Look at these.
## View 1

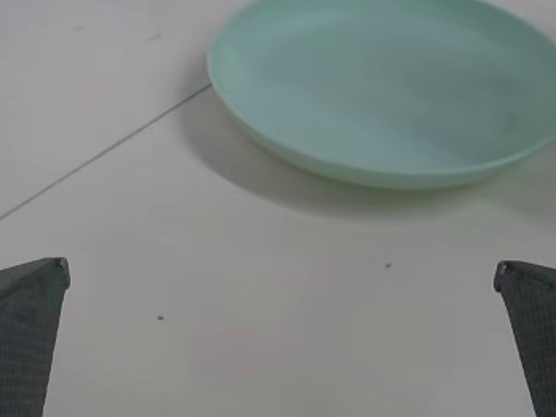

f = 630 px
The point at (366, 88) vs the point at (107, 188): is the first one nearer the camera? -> no
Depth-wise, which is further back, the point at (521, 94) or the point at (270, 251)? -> the point at (521, 94)
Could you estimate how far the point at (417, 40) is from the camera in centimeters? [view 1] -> 39 centimetres
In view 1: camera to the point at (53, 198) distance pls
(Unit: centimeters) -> 29 centimetres
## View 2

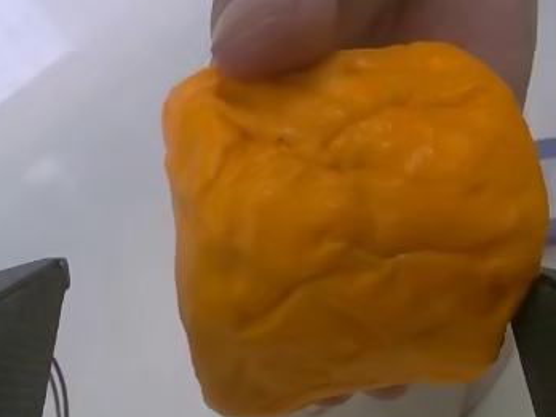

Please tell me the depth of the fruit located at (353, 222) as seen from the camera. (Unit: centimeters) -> 8 centimetres
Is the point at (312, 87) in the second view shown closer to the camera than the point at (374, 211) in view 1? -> yes
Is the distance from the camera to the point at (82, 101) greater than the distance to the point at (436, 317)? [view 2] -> yes
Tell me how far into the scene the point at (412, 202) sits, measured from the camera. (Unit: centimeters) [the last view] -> 8 centimetres
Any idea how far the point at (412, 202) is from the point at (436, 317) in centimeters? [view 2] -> 2 centimetres
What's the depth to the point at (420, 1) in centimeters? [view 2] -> 14 centimetres
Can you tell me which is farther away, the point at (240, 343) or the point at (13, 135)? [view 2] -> the point at (13, 135)
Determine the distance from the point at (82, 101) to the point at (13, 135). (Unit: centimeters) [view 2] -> 7 centimetres
